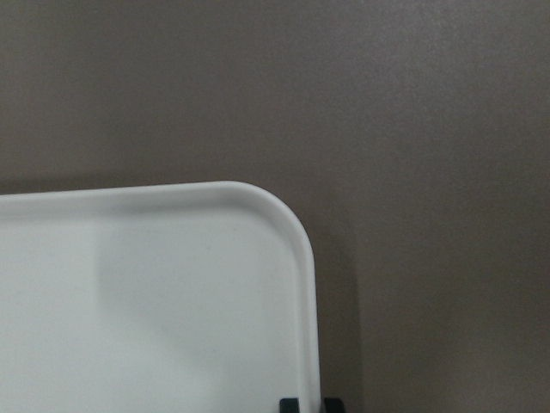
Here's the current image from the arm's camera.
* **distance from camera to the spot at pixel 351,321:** 16.2 centimeters.
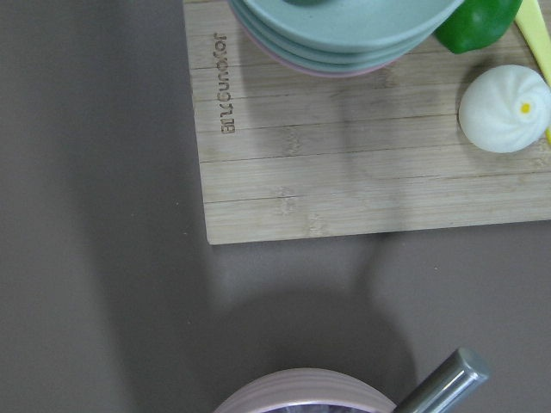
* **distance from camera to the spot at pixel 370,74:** 28.8 centimeters.
